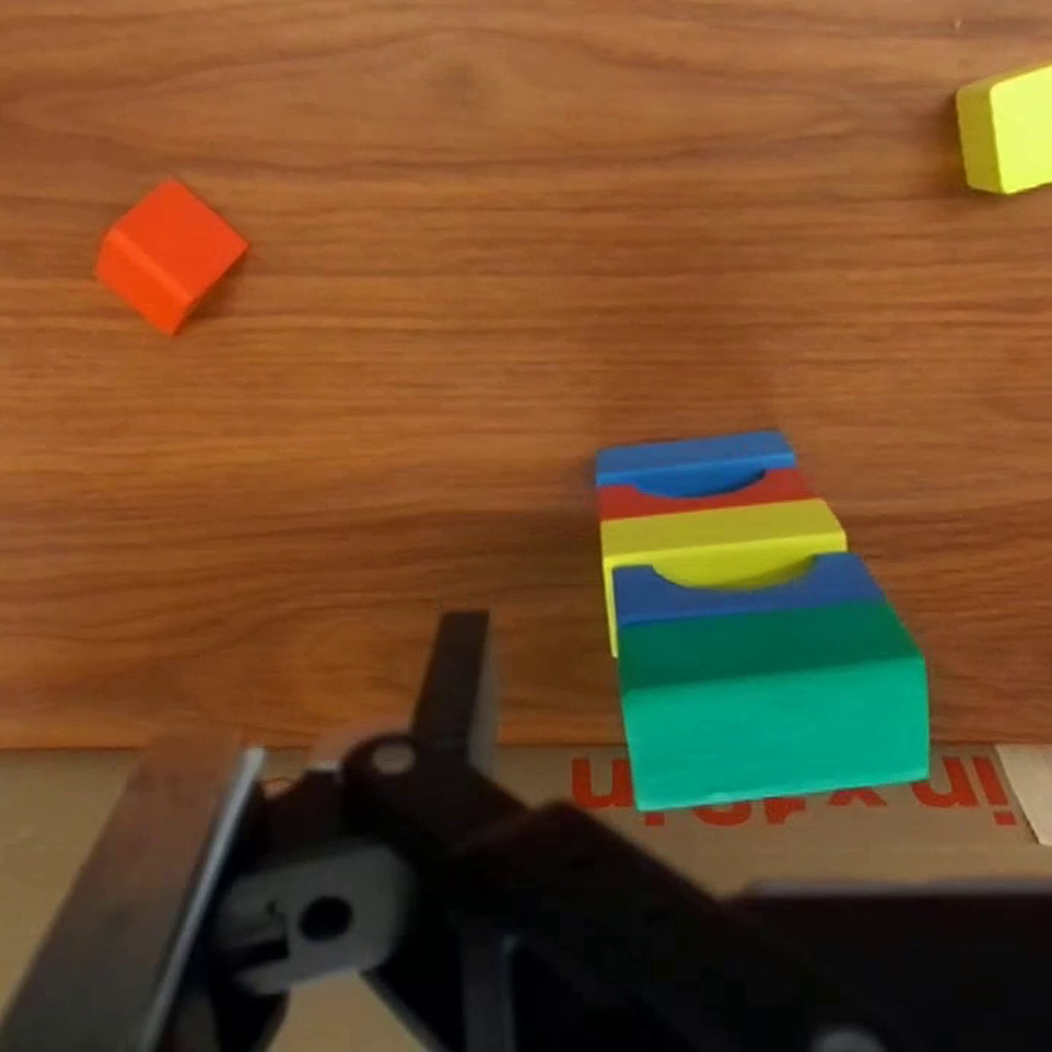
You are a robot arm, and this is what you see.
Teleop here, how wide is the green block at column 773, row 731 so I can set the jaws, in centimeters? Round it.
4cm
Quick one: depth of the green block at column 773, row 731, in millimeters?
216mm
